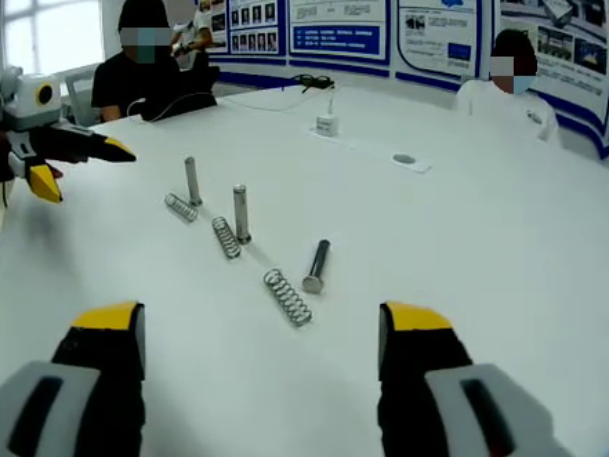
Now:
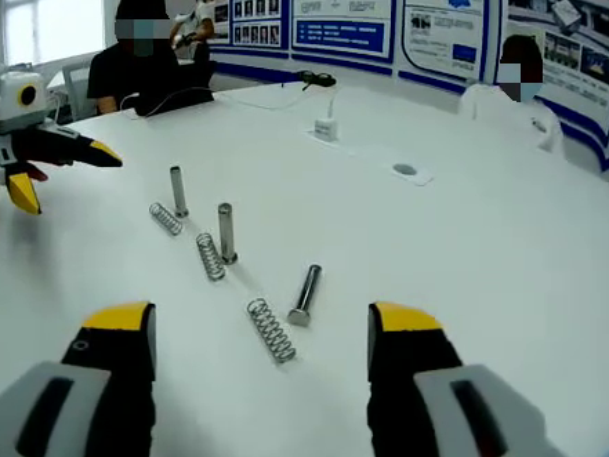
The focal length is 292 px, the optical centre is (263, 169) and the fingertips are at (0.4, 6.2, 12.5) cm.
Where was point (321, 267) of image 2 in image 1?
[329, 242]
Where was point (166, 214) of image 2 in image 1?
[181, 203]
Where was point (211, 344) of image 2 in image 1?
[230, 314]
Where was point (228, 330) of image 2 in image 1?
[244, 302]
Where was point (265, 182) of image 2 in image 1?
[273, 173]
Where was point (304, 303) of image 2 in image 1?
[315, 272]
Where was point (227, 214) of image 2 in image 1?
[241, 196]
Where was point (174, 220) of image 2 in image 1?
[189, 208]
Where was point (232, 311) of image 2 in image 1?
[249, 283]
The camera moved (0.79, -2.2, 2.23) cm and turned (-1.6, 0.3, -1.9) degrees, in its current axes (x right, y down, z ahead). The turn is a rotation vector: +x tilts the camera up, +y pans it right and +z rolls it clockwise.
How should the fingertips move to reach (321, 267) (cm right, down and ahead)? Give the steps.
Match in image 1: (329, 242)
Lens distortion: too large to triangulate
Depth by eye: about 23.6 cm
Right of the camera: about 5.0 cm
Down from the camera: about 8.4 cm
From the fingertips = (right, down, depth) - fingertips = (5.0, 8.4, 23.6) - (0.4, 6.2, 12.5) = (4.6, 2.2, 11.1) cm
Between the fingers? no
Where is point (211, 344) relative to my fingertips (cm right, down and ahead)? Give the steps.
Match in image 1: (230, 314)
Lens distortion: too large to triangulate
Depth by eye: about 17.5 cm
Right of the camera: about -3.6 cm
Down from the camera: about 12.2 cm
From the fingertips = (right, down, depth) - fingertips = (-3.6, 12.2, 17.5) - (0.4, 6.2, 12.5) = (-4.0, 6.0, 5.0) cm
Between the fingers? no
